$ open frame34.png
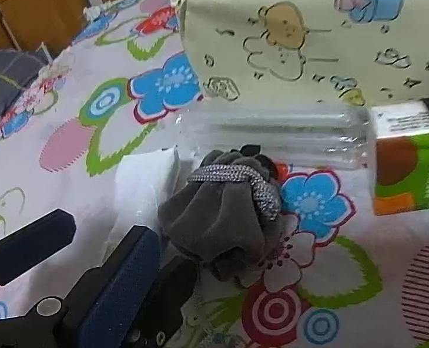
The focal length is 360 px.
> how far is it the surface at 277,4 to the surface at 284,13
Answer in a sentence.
The vector from the surface at 277,4 to the surface at 284,13 has a length of 5 millimeters.
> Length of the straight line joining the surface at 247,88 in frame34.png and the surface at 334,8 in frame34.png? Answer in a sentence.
The surface at 334,8 in frame34.png lies at a distance from the surface at 247,88 in frame34.png of about 70 millimeters.
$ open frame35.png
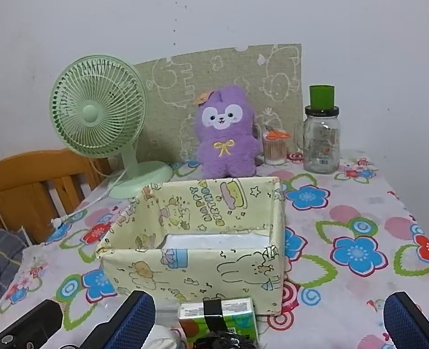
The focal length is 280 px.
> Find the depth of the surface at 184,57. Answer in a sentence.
The surface at 184,57 sits 659 millimeters from the camera.
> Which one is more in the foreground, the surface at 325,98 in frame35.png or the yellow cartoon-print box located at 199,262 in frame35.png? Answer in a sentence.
From the camera's viewpoint, the closer of the surface at 325,98 in frame35.png and the yellow cartoon-print box located at 199,262 in frame35.png is the yellow cartoon-print box located at 199,262 in frame35.png.
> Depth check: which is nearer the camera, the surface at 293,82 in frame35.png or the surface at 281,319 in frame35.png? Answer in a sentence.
Of the two, the surface at 293,82 in frame35.png and the surface at 281,319 in frame35.png, the one nearest the camera is the surface at 281,319 in frame35.png.
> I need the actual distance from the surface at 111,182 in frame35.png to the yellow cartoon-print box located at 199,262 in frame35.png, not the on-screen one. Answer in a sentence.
A straight line from the surface at 111,182 in frame35.png to the yellow cartoon-print box located at 199,262 in frame35.png would be 512 millimeters long.
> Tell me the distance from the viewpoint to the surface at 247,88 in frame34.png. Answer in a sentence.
From where the picture was taken, the surface at 247,88 in frame34.png is about 190 millimeters away.
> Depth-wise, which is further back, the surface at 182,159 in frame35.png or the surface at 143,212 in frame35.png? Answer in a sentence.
Out of the surface at 182,159 in frame35.png and the surface at 143,212 in frame35.png, the one further from the camera is the surface at 182,159 in frame35.png.
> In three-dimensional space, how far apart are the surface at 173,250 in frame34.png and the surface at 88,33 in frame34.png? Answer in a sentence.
The real-world distance between the surface at 173,250 in frame34.png and the surface at 88,33 in frame34.png is approximately 369 millimeters.
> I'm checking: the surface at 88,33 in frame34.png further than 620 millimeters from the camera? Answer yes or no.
No.
